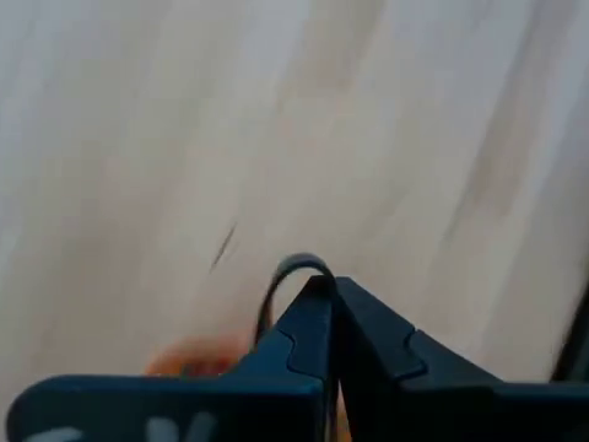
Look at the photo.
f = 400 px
1. Depth of the blurred orange bin seen at <192, 360> from the viewer? Reply in plain English.
Estimated at 10.6 in.
2. depth of point <587, 155>
Reply in plain English.
Point <587, 155> sits about 10.5 in away.
3. Compute the depth of point <147, 241> in camera coordinates. Reply in plain English.
Roughly 10.8 in.
4. Please give distance of the blurred orange bin seen at <192, 360> from point <324, 125>. Reply in plain English.
Estimated: 7.3 in.
5. Checking: how far is point <176, 119> from point <177, 200>? Reply in plain English.
~2.2 in
6. Please estimate how far point <147, 241> lies from point <587, 155>. Reply in plain English.
They're about 11.8 in apart.
